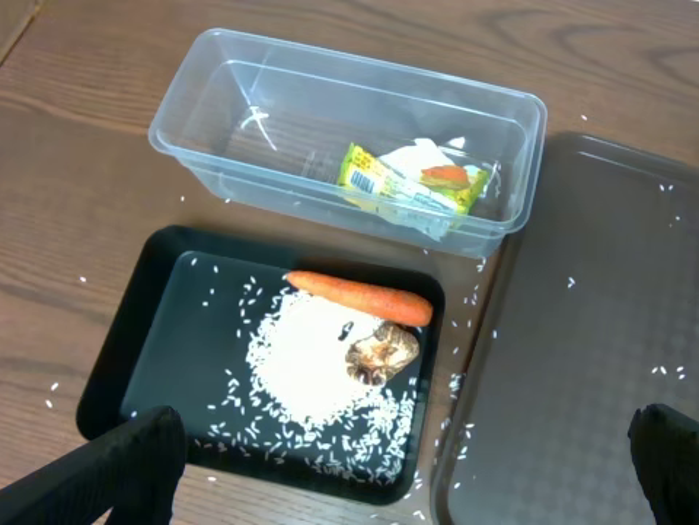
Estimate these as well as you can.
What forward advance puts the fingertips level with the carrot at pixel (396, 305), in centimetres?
The carrot at pixel (396, 305): 28.2 cm.
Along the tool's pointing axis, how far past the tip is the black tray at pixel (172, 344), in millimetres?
275 mm from the fingertips.
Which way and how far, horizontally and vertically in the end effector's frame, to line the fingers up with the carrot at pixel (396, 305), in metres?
In the end effector's frame, pointing the fingers straight at the carrot at pixel (396, 305) calls for a shift of 0.012 m to the left and 0.142 m down.
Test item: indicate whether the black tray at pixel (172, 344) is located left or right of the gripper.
Easy: left.
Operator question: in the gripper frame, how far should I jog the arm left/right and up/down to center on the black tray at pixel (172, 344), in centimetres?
The gripper should go 21.4 cm to the left and 17.9 cm down.
